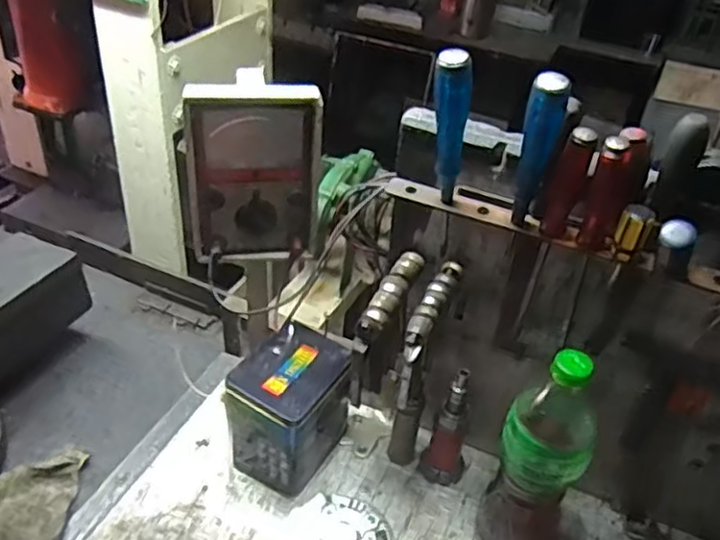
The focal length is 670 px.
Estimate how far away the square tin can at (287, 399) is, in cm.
75.4
